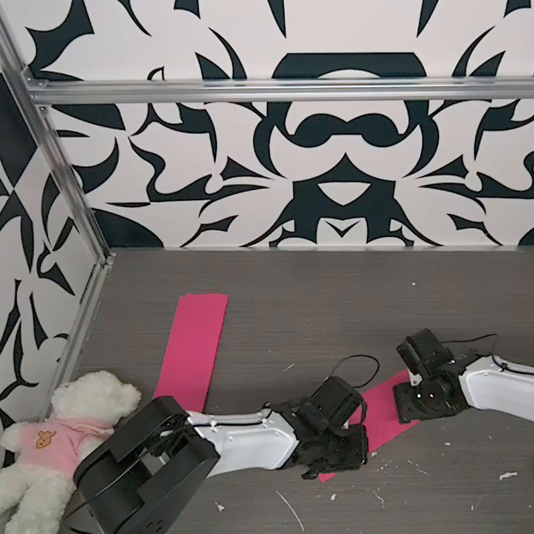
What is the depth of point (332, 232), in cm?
123.4
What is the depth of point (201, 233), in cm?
123.5
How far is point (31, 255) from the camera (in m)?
0.996
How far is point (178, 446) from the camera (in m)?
0.518
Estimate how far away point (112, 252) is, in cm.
125.2
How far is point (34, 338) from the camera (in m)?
1.000
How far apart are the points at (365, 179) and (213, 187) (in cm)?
33.7
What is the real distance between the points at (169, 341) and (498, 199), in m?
0.799
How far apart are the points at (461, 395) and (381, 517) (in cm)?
29.7
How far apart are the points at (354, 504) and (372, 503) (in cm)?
3.0
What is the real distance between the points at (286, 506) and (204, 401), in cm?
24.9
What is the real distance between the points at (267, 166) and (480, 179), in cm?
47.5
